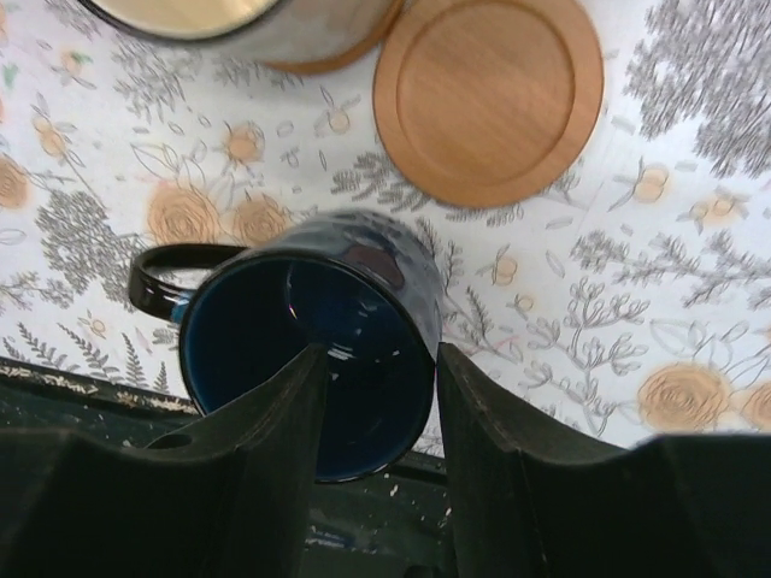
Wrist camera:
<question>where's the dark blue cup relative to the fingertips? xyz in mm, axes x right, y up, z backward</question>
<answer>(-47, 12, -73)</answer>
